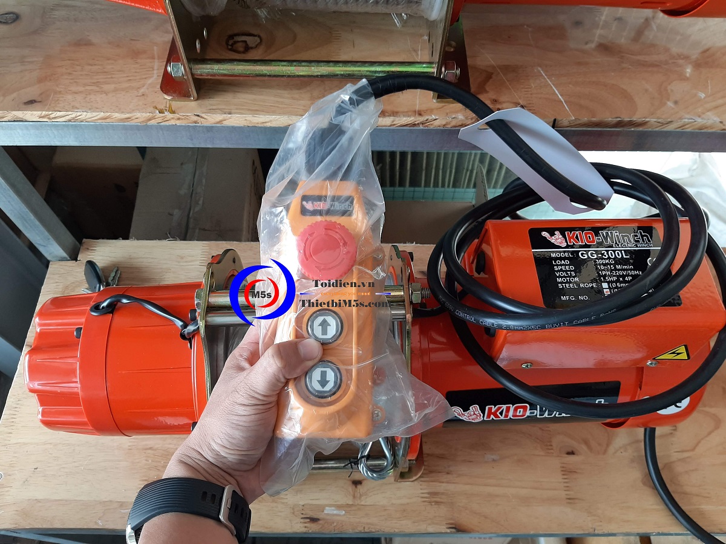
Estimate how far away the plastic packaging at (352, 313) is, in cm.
39.0
